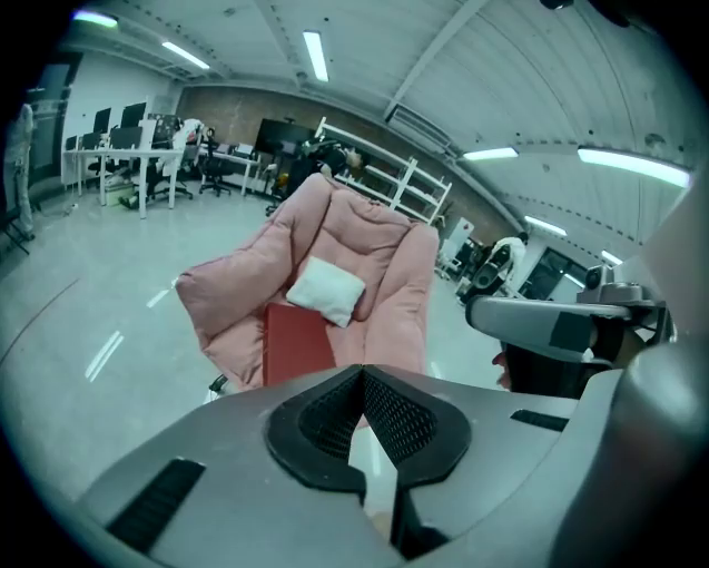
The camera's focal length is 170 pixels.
In this image, the depth of pixel [202, 257] is roughly 121 cm.
The camera sees pixel [394, 301] at a depth of 54 cm.
From the viewpoint of this photo, pixel [384, 128] is 292 cm away.
Of pixel [453, 334] and pixel [272, 154], the more remote from the camera is pixel [272, 154].
In terms of distance to the camera, between pixel [218, 270] and pixel [470, 170] the larger belongs to pixel [470, 170].
